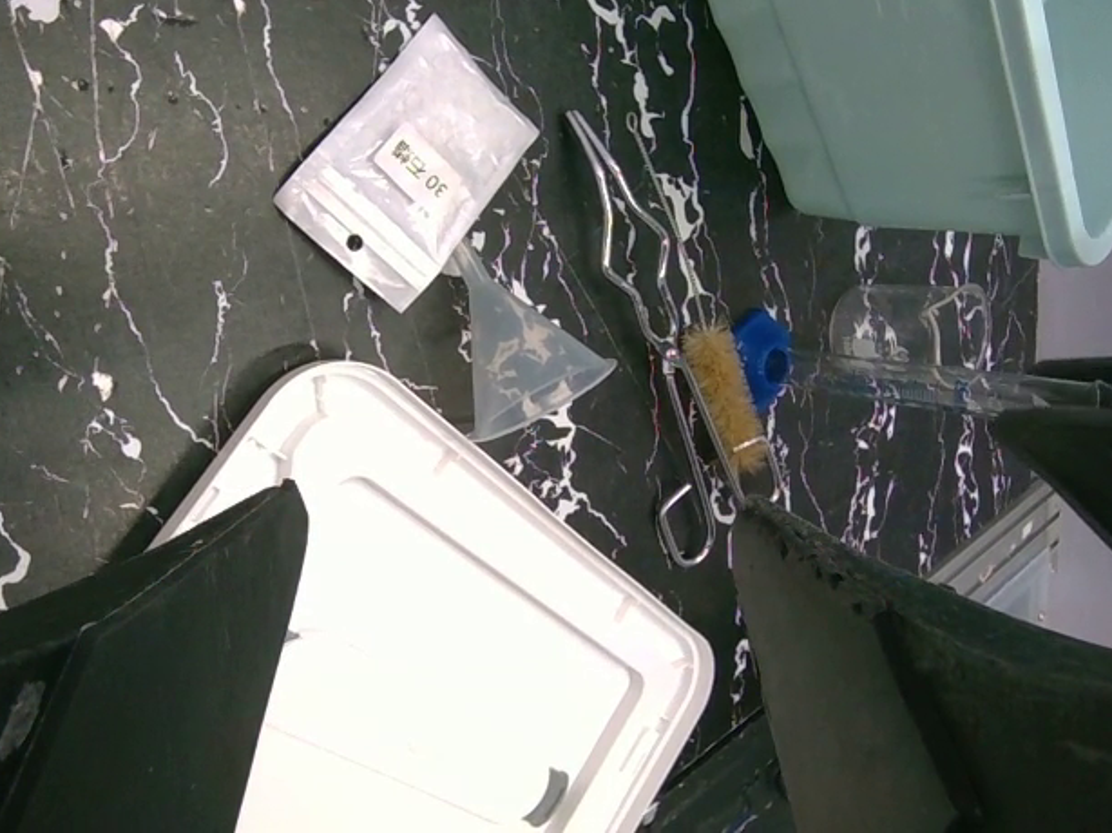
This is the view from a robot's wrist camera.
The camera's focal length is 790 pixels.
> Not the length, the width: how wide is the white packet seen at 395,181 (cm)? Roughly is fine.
6 cm
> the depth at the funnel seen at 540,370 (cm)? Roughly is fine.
33 cm
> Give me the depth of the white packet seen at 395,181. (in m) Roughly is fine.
0.27 m
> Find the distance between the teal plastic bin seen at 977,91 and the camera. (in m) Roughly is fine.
0.29 m
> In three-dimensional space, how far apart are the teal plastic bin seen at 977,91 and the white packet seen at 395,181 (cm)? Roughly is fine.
22 cm
